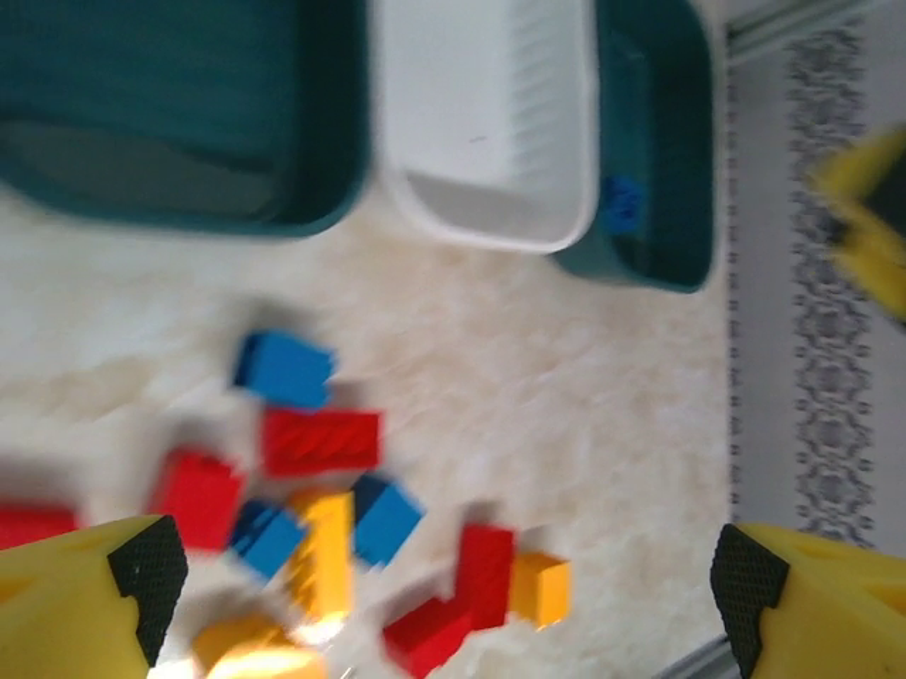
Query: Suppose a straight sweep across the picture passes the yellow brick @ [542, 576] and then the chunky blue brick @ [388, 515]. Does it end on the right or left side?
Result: Left
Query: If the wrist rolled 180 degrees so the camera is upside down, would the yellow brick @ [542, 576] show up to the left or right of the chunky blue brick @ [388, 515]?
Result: Left
